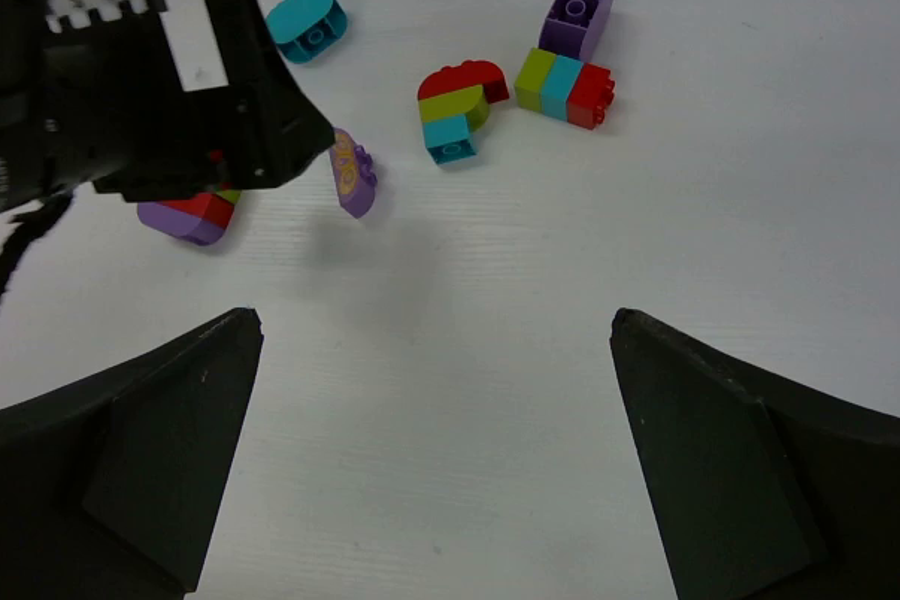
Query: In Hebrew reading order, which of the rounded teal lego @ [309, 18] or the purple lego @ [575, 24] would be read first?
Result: The purple lego
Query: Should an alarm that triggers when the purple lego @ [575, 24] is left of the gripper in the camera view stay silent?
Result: Yes
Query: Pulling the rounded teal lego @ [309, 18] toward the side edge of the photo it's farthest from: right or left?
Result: Right
